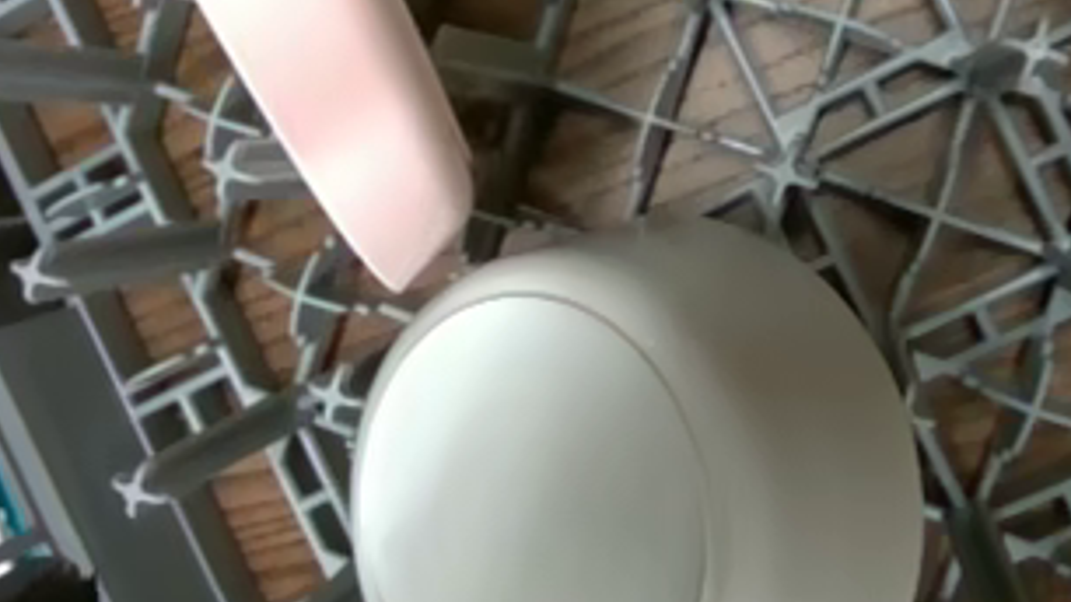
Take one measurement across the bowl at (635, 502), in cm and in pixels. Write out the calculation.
Real size ≈ 11.0 cm
Opposite edges: (355, 543), (917, 468)
Size in pixels = √((917 − 355)² + (543 − 468)²) = 567 px
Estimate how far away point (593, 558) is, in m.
0.195
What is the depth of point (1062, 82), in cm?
28.9
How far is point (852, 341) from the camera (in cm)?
21.6
